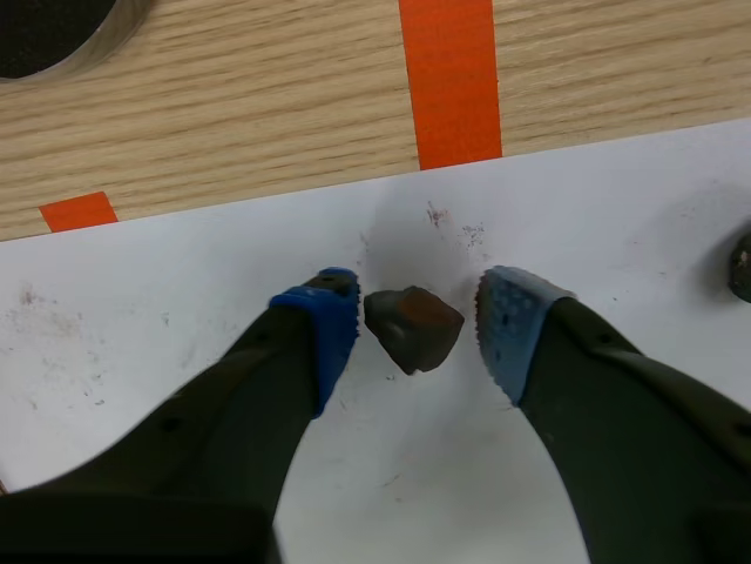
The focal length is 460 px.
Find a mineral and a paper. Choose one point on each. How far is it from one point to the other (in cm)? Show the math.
Mineral: at (411, 330), depth ≈ 12.3 cm
Paper: at (176, 340), depth ≈ 13.6 cm
Offset across the image ≈ 6.8 cm
Depth offset = 13.6 - 12.3 = 1.3 cm
Distance = sqrt(offset across the image^2 + depth offset^2) = sqrt(6.8^2 + 1.3^2) = 6.9 cm
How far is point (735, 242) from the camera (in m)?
0.116
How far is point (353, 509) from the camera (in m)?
0.159
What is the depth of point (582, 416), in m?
0.095
